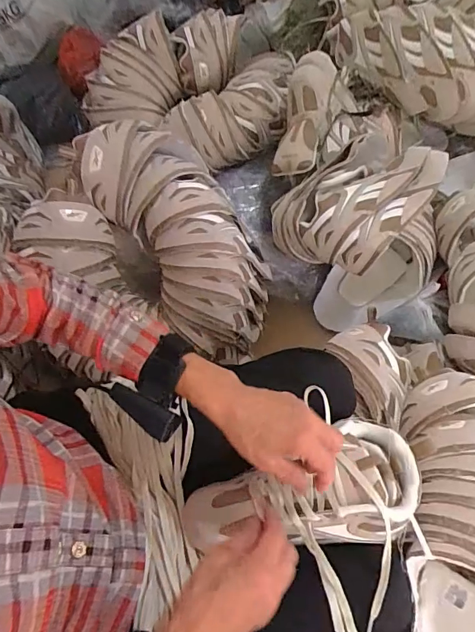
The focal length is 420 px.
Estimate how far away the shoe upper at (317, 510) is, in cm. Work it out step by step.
Opposite edges: (182, 508), (420, 498)
Actual size ≈ 25.5 cm
Apparent size = √((420 - 182)² + (508 - 498)²) = 238 px
Depth = focal length · actual size / apparent size = 420 · 25.5 / 238 = 45.0 cm
